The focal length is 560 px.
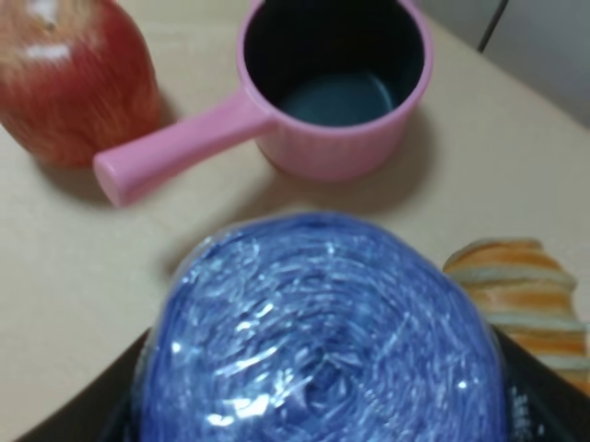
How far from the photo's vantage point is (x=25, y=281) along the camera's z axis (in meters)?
0.262

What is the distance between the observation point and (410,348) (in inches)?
3.46

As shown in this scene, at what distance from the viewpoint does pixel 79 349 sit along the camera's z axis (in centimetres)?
25.1

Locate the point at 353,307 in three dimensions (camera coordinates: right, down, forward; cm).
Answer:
(0.9, 1.4, 9.1)

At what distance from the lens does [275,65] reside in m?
0.285

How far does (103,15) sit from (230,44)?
8.9cm

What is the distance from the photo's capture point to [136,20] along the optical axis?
318 millimetres

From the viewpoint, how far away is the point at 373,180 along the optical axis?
0.285 m

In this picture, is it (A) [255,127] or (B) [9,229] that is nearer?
(A) [255,127]

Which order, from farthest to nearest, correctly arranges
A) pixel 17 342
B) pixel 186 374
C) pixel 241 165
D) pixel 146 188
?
1. pixel 241 165
2. pixel 17 342
3. pixel 146 188
4. pixel 186 374

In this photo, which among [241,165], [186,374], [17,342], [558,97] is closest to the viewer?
[186,374]

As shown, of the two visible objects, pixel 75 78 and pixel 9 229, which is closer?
pixel 75 78

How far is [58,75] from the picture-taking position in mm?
227

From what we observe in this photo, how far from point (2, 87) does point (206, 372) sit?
0.637 feet

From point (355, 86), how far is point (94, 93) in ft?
0.440

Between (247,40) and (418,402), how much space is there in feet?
0.653

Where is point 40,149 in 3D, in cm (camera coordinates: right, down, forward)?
(-11.5, -3.2, 25.4)

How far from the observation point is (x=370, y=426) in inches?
3.25

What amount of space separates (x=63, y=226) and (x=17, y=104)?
0.214ft

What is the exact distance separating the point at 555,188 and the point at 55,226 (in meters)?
0.248

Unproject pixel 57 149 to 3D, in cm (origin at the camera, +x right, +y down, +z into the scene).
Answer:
(-10.6, -3.2, 25.2)

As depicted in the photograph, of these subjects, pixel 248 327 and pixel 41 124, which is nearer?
pixel 248 327

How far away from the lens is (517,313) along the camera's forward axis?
0.219 metres
